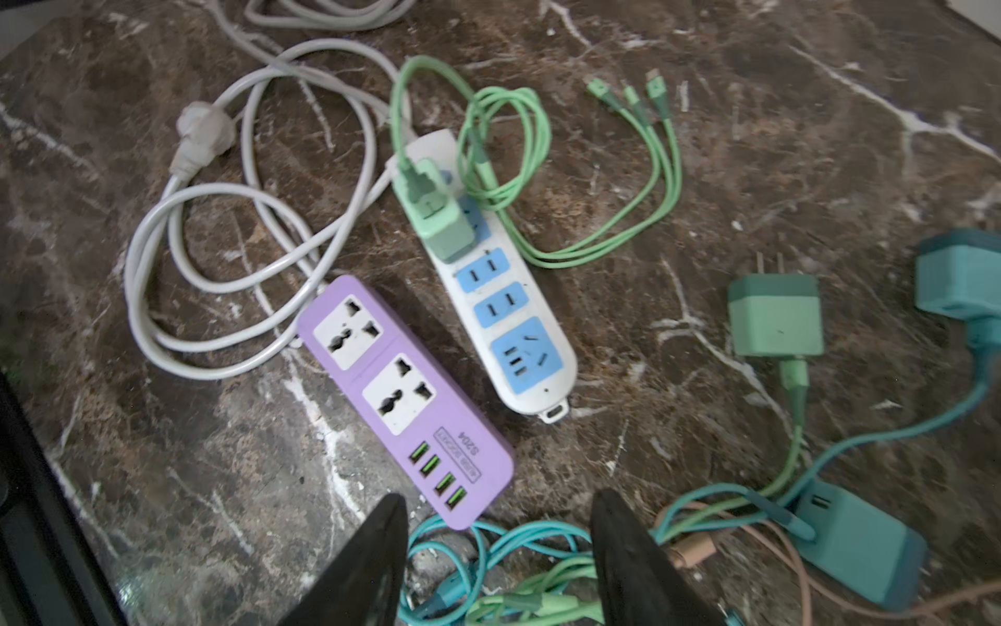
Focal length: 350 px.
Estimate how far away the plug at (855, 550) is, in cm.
17.5
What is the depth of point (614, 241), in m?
0.25
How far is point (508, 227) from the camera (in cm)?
23.5
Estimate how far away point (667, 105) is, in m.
0.26
